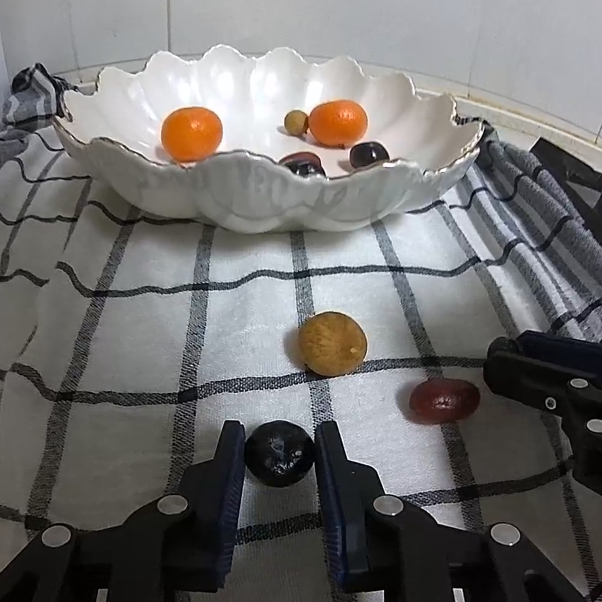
### What's the depth to the dark round fruit @ <278, 450>? Roughly is fine.
Looks like 12 cm.

### How far should the jaws open to grab the dark round fruit @ <278, 450>? Roughly is fine.
Just about 2 cm.

### Not the pixel distance, the real one: how far is the dark round fruit @ <278, 450> from the white scalloped bowl @ <239, 187>? Roughly is fine.
Close to 10 cm.

